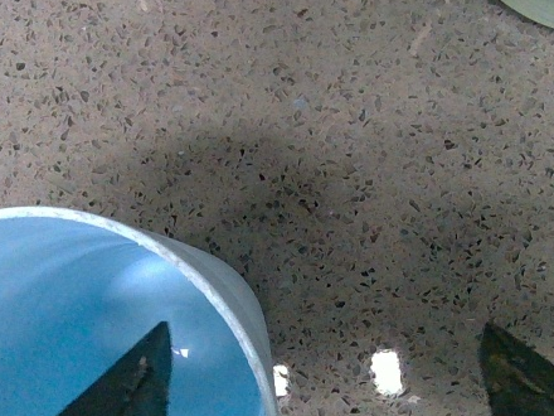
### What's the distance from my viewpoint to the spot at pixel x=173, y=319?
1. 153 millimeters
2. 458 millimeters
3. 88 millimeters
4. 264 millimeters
1

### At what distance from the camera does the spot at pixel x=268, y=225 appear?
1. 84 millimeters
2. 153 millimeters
2

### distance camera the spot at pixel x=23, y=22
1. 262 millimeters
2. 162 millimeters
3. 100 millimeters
2

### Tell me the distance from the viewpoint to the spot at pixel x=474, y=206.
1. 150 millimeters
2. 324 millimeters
1

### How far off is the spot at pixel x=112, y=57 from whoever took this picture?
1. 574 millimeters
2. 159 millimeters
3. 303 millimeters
2

